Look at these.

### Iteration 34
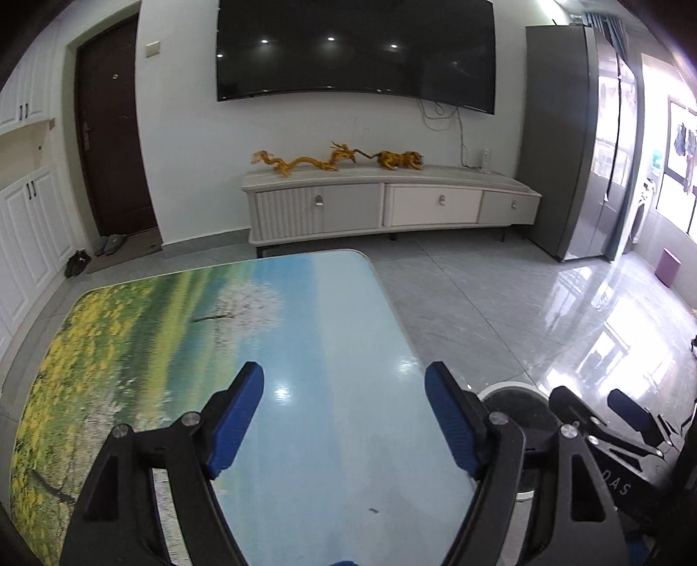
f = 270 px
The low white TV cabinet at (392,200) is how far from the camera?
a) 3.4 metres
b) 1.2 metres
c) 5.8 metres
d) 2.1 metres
b)
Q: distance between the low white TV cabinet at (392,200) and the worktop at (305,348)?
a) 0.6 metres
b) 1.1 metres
b)
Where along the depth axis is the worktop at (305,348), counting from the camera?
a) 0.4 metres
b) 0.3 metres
b)

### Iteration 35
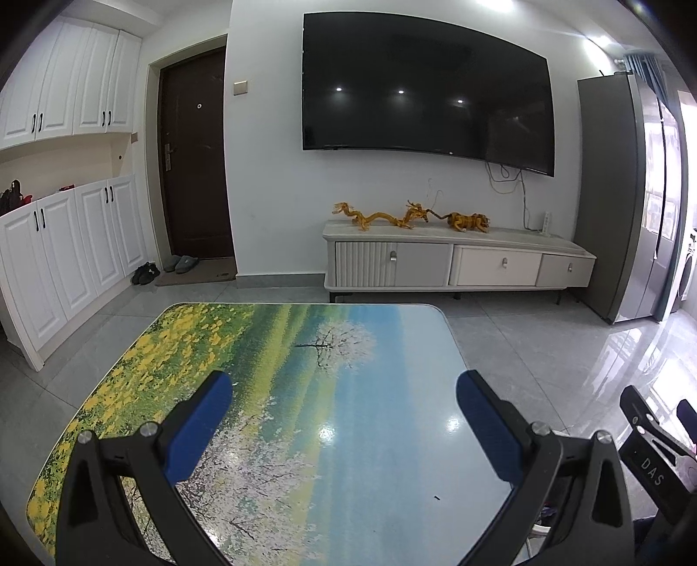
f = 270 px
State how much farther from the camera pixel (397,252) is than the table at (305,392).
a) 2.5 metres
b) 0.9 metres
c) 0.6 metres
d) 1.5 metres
b)
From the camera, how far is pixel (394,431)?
0.3 metres
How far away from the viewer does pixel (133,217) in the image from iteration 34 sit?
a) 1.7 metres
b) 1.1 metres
a)
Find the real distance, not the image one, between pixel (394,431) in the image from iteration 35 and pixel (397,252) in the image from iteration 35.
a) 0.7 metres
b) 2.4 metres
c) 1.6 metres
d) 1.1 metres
d)
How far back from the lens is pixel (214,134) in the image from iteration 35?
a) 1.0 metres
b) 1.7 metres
b)
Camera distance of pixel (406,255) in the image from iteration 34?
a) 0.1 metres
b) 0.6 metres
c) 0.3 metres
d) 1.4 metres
d)
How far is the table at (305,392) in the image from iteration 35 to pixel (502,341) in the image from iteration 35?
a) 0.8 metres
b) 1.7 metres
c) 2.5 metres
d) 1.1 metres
d)
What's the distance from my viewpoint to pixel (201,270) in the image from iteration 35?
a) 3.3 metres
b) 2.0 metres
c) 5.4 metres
b)
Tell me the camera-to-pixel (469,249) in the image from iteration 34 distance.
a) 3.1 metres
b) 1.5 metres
b)
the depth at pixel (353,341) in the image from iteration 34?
0.3 metres
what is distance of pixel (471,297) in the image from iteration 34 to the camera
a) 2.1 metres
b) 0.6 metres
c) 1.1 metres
c)
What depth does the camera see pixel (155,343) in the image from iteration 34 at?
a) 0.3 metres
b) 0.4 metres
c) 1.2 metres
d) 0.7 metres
a)
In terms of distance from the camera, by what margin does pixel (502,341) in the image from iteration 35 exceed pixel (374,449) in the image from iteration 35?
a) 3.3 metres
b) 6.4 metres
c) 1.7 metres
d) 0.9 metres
d)
